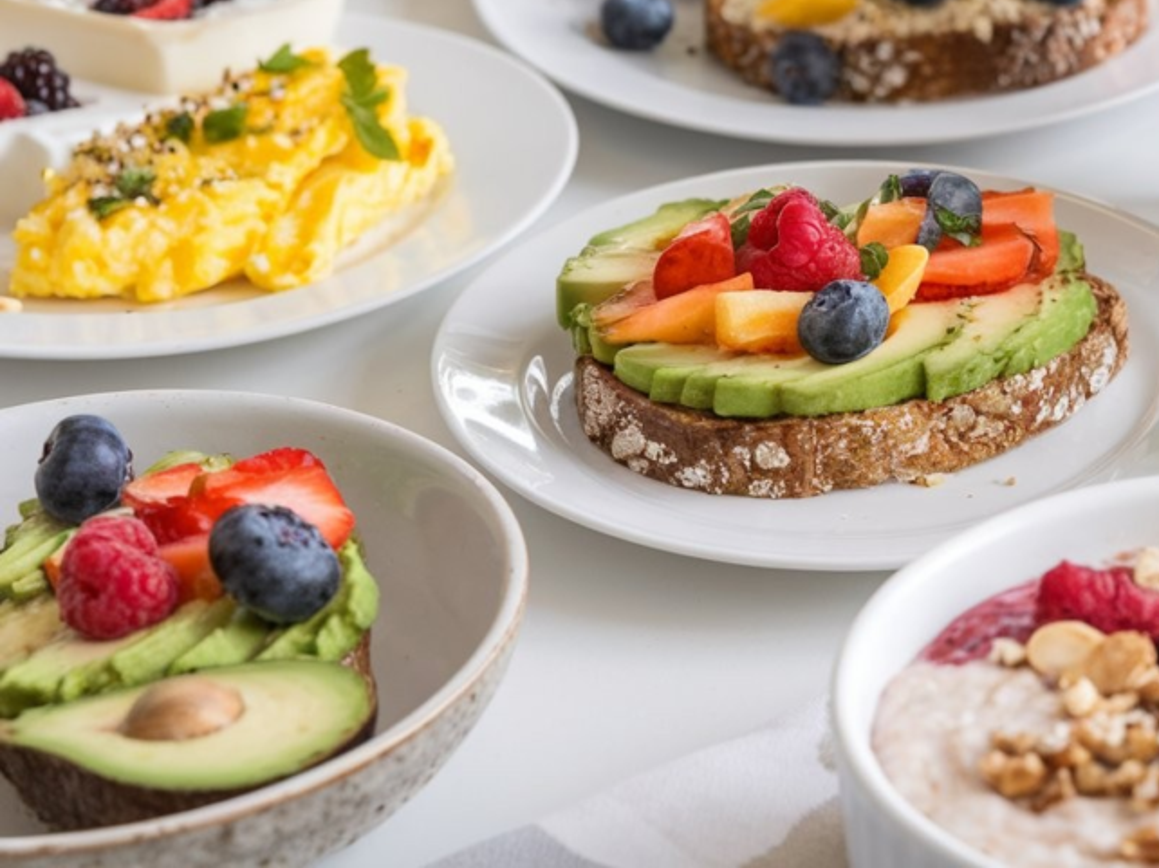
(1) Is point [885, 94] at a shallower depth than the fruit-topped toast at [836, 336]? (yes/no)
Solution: no
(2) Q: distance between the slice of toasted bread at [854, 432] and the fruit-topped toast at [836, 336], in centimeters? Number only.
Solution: 2.2
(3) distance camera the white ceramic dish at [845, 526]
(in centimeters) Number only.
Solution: 73.2
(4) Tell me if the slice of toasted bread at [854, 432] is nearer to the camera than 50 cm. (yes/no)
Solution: no
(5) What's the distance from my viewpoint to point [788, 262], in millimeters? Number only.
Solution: 751
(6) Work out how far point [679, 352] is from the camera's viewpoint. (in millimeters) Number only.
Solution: 756
